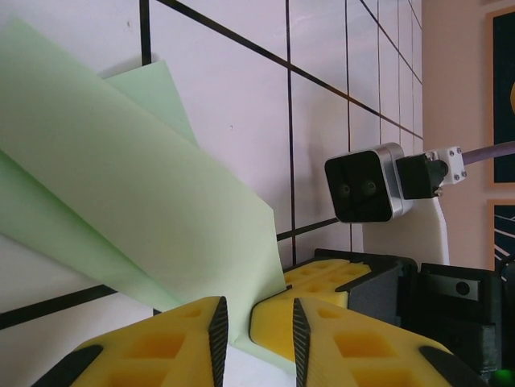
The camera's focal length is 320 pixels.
alignment move for the paper at (154,193)? Tell me briefly.
Answer:
Slide 1.5 inches to the left and 0.9 inches up.
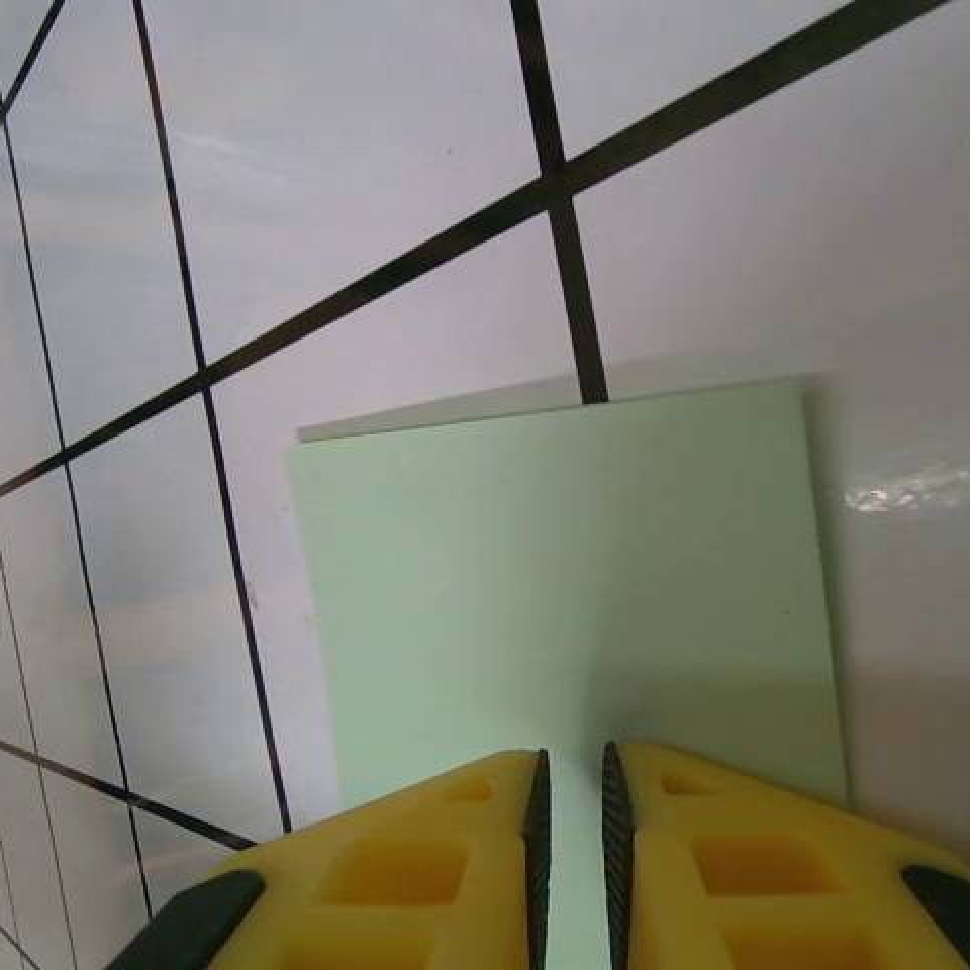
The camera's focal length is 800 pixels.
alignment move for the pale green paper at (560,580)? Tell me briefly.
Answer:
Slide 0.1 inches to the left and 0.7 inches up.
